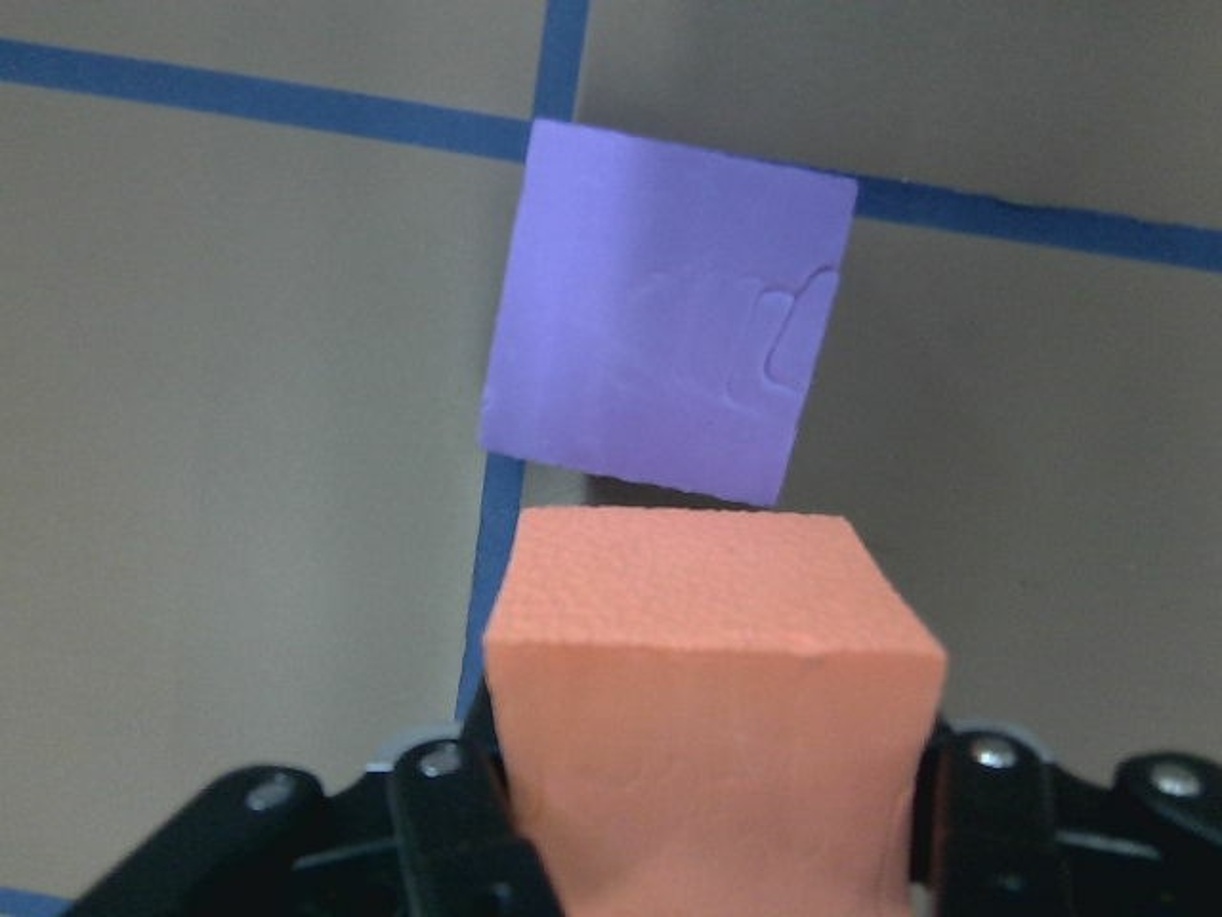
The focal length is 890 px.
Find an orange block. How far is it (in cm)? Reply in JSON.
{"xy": [715, 682], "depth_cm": 10.9}
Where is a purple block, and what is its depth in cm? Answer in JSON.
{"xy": [673, 276], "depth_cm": 15.0}
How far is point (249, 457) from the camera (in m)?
0.226
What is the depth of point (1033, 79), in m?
0.203
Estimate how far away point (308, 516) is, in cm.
22.7
